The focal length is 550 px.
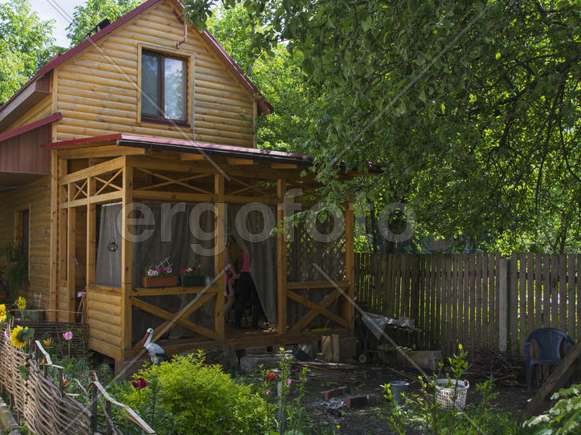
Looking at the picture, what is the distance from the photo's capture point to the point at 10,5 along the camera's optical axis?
2831 cm

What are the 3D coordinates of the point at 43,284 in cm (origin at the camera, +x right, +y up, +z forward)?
(-525, -143, 1147)

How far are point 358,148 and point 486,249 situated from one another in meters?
4.94

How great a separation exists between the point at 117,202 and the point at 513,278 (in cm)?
636

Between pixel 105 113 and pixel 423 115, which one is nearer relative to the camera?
pixel 423 115

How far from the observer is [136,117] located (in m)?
12.0

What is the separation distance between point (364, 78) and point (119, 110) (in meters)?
7.11

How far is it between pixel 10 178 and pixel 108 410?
935 cm

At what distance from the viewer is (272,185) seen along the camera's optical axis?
34.4 ft

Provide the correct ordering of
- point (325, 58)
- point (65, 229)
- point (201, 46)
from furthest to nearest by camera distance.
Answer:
point (201, 46) → point (65, 229) → point (325, 58)

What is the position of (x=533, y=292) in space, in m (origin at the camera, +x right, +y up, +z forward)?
(3.62, -1.12, 8.29)

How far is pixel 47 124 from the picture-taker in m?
10.9

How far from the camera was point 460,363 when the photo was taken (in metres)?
3.94

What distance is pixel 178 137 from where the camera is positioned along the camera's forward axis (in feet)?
41.0

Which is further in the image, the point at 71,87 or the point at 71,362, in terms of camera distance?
the point at 71,87

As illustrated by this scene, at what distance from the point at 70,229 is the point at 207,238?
9.51 ft

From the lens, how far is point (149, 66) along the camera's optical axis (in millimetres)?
12520

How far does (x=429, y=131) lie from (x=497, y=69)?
133 cm

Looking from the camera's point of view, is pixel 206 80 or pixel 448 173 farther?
pixel 206 80

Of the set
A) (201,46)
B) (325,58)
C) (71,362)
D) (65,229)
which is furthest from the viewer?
(201,46)

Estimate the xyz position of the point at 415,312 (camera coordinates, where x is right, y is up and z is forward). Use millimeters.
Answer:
(2362, -1798, 10401)

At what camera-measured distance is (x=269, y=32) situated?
5990 mm

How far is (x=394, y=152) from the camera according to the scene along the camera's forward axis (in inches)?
312
